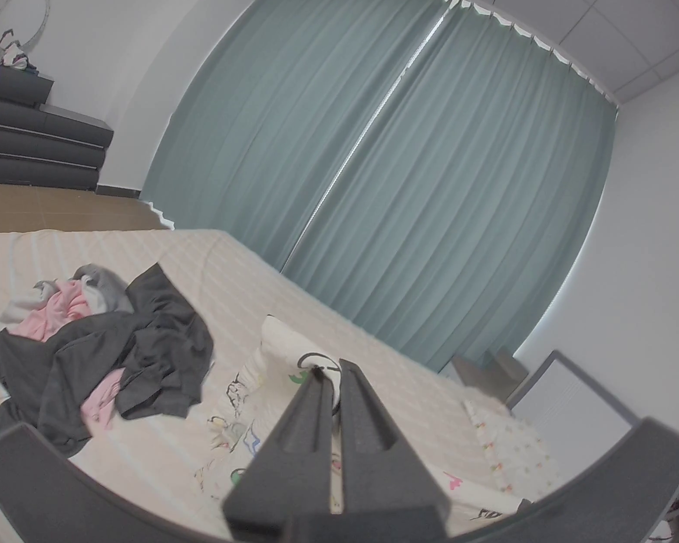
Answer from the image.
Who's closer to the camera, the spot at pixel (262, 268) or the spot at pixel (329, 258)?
the spot at pixel (262, 268)
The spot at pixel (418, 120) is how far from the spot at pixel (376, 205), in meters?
about 0.59 metres
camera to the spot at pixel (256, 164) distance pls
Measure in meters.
about 1.37 metres
